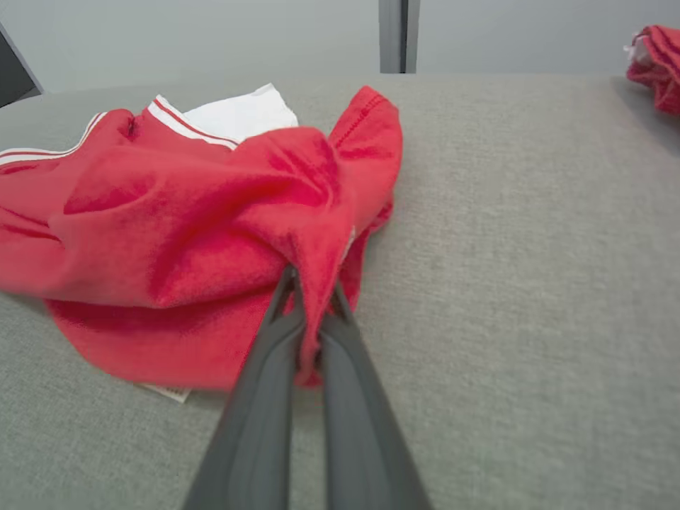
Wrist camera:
**Estimate how far the spot at pixel (471,321) lies from the spot at pixel (574,117) in the physical scene. Use a full sentence.**
The direct distance between the spot at pixel (574,117) and the spot at pixel (471,321) works out to 192 millimeters.

**How far off is the spot at pixel (582,335) from whoever took this picture? Use a full sentence.**
The camera is separated from the spot at pixel (582,335) by 141 millimeters.

**Find the depth of the spot at pixel (77,386). Use a full sentence.**
The spot at pixel (77,386) is at a depth of 147 millimeters.

**How much farther from the viewer is the spot at pixel (574,117) than the spot at pixel (471,321)? Use a full sentence.**
The additional distance from the camera to the spot at pixel (574,117), beyond the spot at pixel (471,321), is 100 millimeters.

